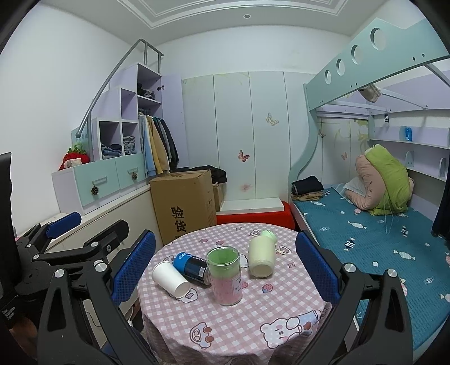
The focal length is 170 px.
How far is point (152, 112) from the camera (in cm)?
178.8
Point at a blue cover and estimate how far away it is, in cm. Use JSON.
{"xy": [341, 238], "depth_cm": 89.2}
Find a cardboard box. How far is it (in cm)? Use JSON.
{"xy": [218, 188], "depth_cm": 171.3}
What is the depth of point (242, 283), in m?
0.39
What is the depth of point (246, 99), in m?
1.73
